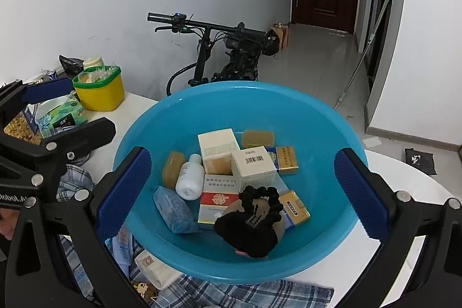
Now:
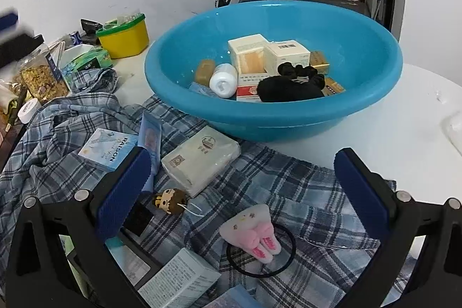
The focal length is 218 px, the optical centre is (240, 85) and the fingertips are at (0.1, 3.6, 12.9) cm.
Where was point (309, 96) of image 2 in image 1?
[259, 244]
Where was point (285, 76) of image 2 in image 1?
[243, 208]
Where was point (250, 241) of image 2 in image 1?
out of view
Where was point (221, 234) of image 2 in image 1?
out of view
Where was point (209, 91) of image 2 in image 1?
[174, 197]
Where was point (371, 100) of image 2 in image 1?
[317, 259]
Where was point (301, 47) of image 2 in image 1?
[268, 160]
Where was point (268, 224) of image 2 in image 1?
out of view
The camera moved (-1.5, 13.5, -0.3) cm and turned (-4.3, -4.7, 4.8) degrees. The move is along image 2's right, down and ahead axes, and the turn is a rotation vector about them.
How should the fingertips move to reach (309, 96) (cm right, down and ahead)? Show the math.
Same point in image 1: (259, 244)
Lens distortion: too large to triangulate
Depth by eye ≈ 19.2 cm
Right of the camera = (x - centre x) · depth / focal length = (309 - 240) · 19.2 / 218 = 6.1 cm
Down from the camera = (y - centre y) · depth / focal length = (96 - 85) · 19.2 / 218 = 1.0 cm
Offset = (right, down, depth) - fingertips = (6.1, 1.0, 19.2) - (0.1, 3.6, 12.9) = (6.0, -2.6, 6.3) cm
Would closing now pinch that exact spot? no
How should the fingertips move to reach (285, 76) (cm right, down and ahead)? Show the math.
Same point in image 1: (243, 208)
Lens distortion: too large to triangulate
Depth by eye ≈ 22.3 cm
Right of the camera = (x - centre x) · depth / focal length = (285 - 240) · 22.3 / 218 = 4.6 cm
Down from the camera = (y - centre y) · depth / focal length = (76 - 85) · 22.3 / 218 = -0.9 cm
Offset = (right, down, depth) - fingertips = (4.6, -0.9, 22.3) - (0.1, 3.6, 12.9) = (4.5, -4.5, 9.4) cm
Would closing now pinch that exact spot? no
